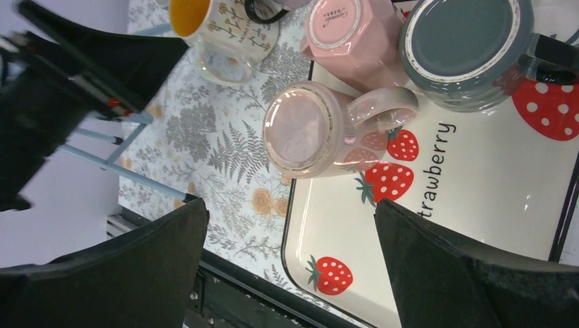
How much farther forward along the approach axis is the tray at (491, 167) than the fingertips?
0.089 m

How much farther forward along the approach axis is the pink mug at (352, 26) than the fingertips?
0.144 m

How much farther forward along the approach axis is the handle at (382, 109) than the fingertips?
0.102 m

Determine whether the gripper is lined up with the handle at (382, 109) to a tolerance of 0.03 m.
no

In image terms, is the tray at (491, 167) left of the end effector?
no

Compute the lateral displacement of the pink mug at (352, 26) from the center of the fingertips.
right 0.047 m

